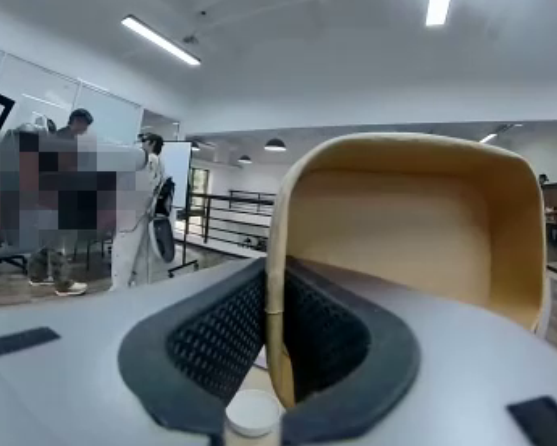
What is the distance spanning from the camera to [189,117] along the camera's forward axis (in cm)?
439.8

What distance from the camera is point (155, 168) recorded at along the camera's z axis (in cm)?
236.4

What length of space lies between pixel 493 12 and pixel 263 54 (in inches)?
145.91

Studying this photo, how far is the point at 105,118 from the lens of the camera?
308.3 cm

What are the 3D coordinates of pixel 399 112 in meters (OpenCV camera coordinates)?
(1.723, -1.454, 2.958)

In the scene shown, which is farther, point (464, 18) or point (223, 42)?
point (223, 42)

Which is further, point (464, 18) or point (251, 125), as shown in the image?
point (251, 125)

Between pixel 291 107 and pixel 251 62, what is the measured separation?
128.8cm

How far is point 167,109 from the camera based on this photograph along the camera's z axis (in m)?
3.996

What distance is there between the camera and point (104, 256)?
3244 millimetres

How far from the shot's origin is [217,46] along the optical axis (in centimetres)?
344.9

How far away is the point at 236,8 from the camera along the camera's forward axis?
2.617 m

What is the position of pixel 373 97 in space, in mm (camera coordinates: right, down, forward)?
(1407, -1734, 3063)

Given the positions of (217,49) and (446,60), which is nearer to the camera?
(446,60)

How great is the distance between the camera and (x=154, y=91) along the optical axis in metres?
3.671

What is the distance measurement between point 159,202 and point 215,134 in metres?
2.338

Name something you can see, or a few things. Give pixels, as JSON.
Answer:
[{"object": "container", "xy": [251, 416]}]

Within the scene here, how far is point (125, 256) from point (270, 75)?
3.444 metres
